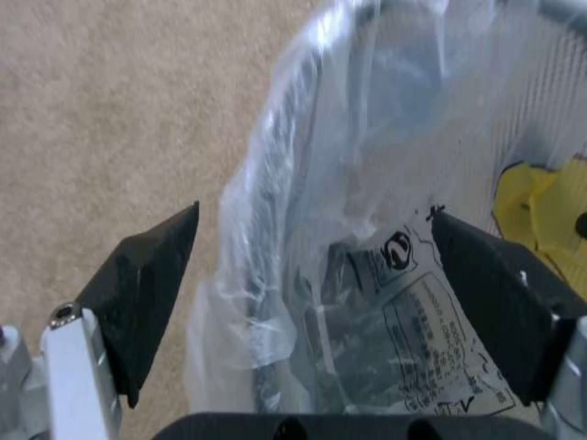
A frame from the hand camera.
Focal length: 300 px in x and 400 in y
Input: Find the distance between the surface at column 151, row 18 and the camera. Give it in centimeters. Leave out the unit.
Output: 40.4
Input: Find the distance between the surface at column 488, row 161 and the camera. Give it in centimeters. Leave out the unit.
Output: 20.2
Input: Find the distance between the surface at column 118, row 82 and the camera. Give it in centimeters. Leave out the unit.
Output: 37.4
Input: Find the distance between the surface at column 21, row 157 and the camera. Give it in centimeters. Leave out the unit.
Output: 33.5
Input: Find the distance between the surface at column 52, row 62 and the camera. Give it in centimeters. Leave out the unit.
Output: 36.8
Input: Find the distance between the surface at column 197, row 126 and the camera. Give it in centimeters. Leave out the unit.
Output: 37.6
